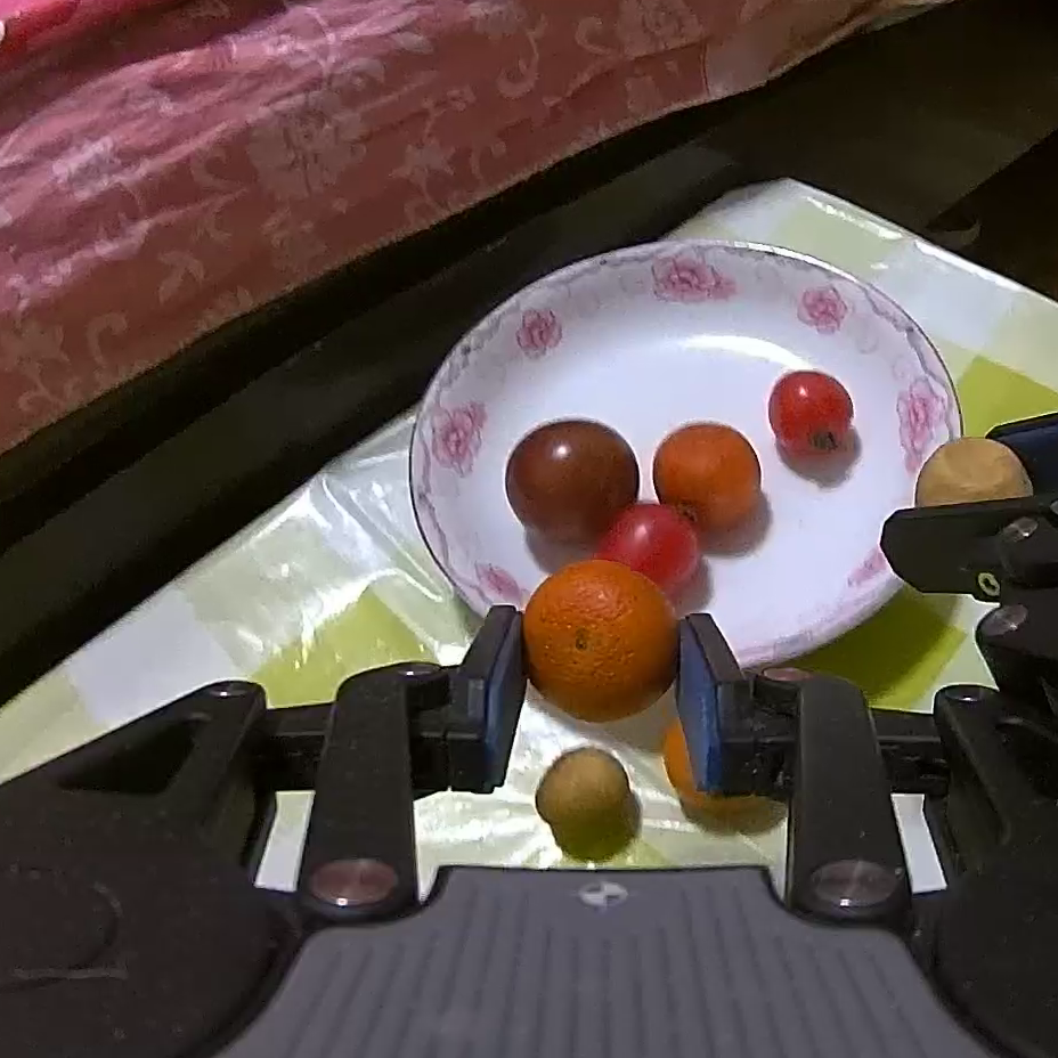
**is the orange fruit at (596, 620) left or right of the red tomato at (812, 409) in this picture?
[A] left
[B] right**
A

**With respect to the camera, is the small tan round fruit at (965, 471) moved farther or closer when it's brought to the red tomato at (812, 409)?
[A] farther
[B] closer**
A

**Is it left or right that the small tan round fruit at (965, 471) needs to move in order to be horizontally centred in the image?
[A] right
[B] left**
B

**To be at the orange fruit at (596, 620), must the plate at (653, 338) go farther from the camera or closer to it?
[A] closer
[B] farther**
A

